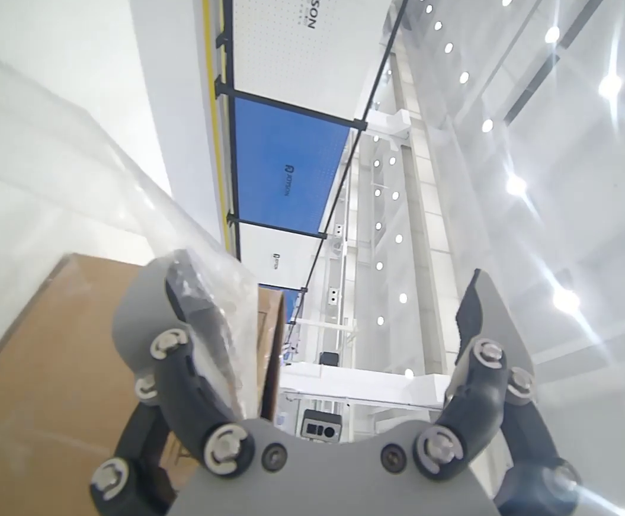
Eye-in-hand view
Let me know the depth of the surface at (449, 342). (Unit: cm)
555.0 cm
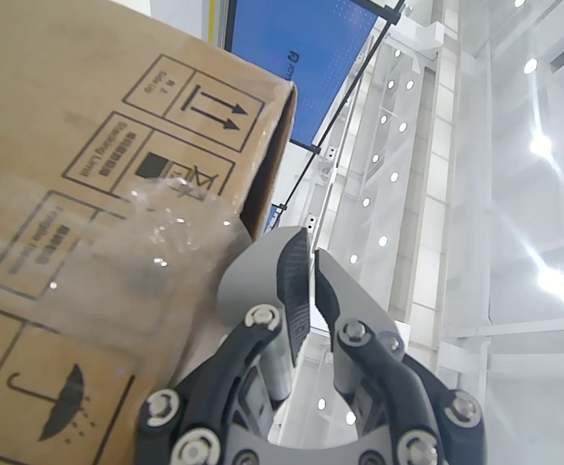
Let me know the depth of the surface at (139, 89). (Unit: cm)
12.9 cm
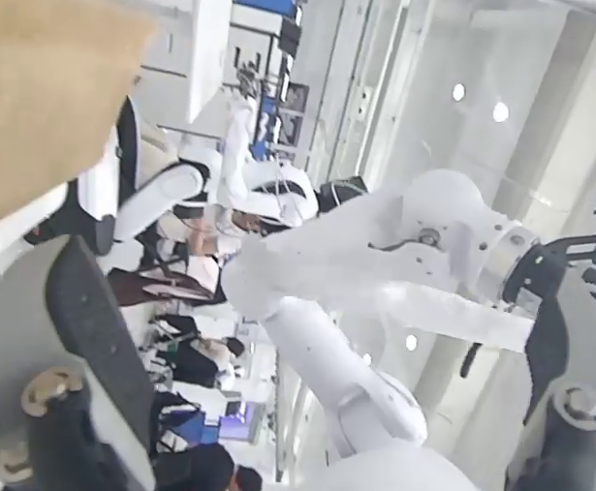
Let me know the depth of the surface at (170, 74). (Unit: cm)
288.4 cm
